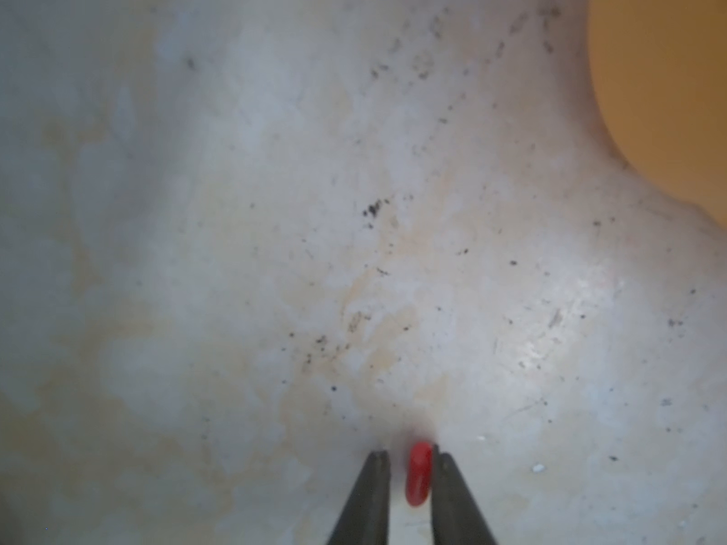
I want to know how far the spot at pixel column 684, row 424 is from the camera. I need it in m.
0.086
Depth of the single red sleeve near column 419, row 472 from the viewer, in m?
0.089
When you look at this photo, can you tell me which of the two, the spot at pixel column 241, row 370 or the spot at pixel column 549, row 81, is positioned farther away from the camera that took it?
spot at pixel column 241, row 370
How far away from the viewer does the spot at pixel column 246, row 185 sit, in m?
0.080
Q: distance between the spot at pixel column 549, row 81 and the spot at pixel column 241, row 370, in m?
0.106
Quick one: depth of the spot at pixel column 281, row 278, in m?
0.084
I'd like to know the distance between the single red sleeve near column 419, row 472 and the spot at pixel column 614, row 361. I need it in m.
0.067
